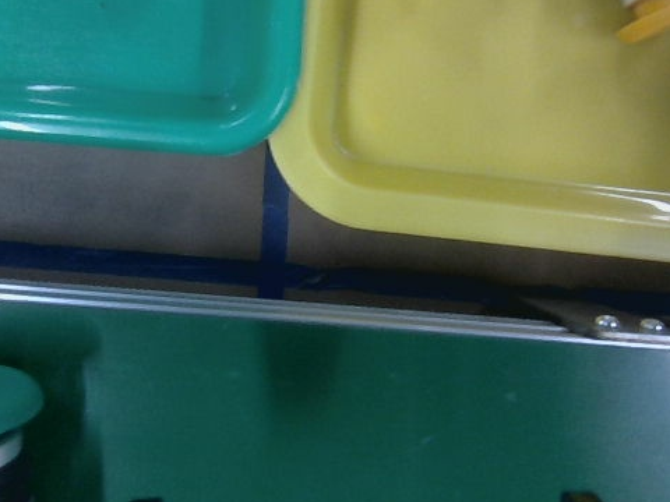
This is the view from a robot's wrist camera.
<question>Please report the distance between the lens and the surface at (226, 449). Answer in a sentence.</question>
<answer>The surface at (226, 449) sits about 18.5 centimetres away.</answer>
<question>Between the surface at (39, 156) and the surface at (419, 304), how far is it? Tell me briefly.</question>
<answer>Estimated: 15.4 centimetres.</answer>
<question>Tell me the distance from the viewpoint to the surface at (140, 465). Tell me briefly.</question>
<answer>18.4 centimetres from the camera.</answer>
